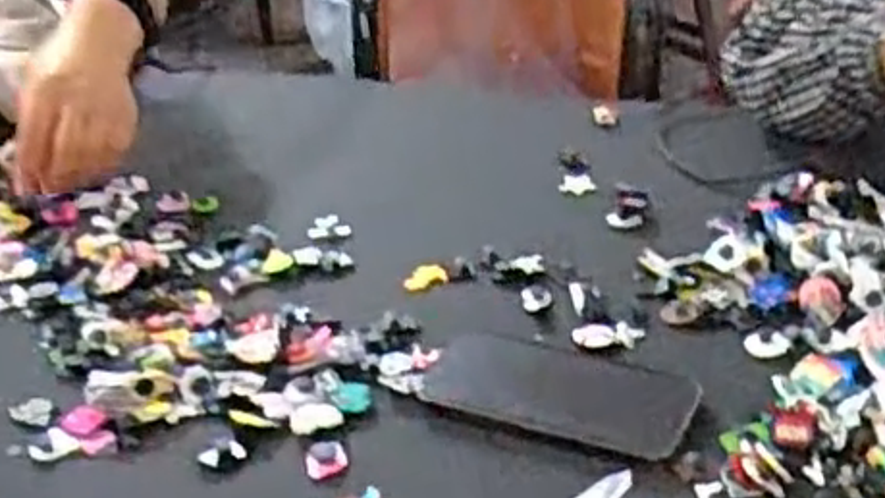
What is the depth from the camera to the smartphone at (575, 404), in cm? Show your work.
Edges: (431, 365), (689, 429)
Real size parallel to the image plane ≈ 16.2 cm
Size in pixels = √((689 - 431)² + (429 - 365)²) = 266 px
Focal length ≈ 1150 px
Distance from the camera = focal length × real size / size in pixels = 1150 × 16.2 / 266 = 70.0 cm
